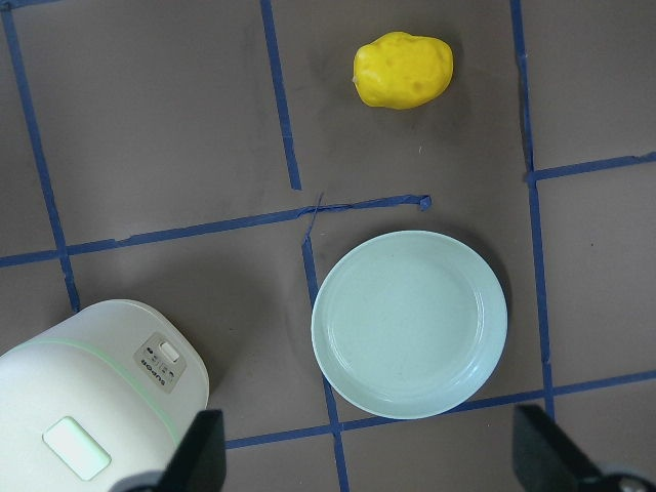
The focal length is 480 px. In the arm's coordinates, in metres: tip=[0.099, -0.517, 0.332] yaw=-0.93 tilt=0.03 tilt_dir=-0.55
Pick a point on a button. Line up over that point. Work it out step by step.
Button: at (169, 353)
Spot straight below the gripper: (333, 272)
Offset right in the image ≈ -0.148 m
Offset up in the image ≈ -0.060 m
Image right, in the arm's axes = (cos(yaw), sin(yaw)) = (cos(-0.93), sin(-0.93)) = (0.598, -0.802)
Image up, in the arm's axes = (-sin(yaw), cos(yaw)) = (0.802, 0.598)
Move = offset right * image right + offset up * image up = -0.148 * (0.598, -0.802) + (-0.060) * (0.802, 0.598) = (-0.137, 0.083) m
Goal = tip + move = (0.099, -0.517) + (-0.137, 0.083) = (-0.038, -0.434) m
Distance to move = sqrt((-0.137)^2 + 0.083^2) = 0.160 m
Lined up before the move (within 0.02 m)? 0.160 >= 0.02, so no
